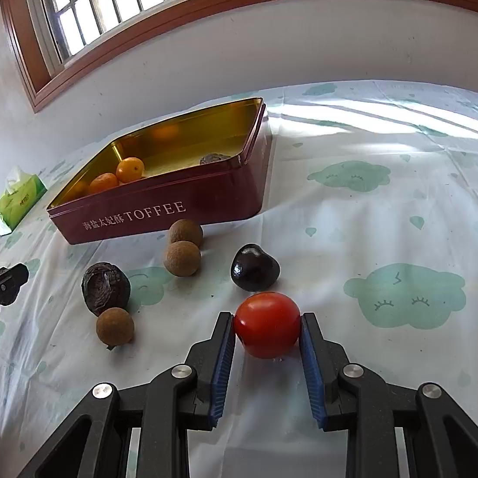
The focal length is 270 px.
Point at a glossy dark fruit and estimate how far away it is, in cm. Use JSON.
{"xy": [255, 267], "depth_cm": 14.5}
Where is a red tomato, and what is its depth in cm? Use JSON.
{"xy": [267, 324], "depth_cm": 10.9}
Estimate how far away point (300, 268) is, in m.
0.160
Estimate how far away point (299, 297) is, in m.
0.145
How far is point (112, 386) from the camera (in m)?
0.067
